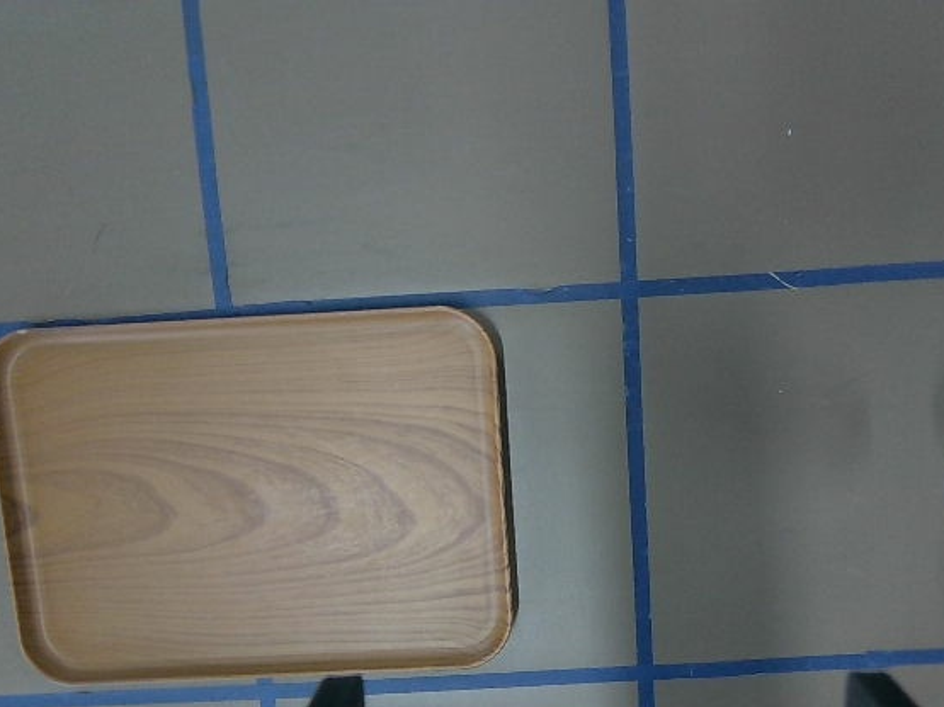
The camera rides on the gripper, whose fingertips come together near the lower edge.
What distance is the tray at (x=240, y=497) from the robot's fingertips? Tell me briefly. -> 38.2 centimeters away.
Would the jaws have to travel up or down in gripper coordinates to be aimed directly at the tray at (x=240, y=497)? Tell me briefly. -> Shift down.
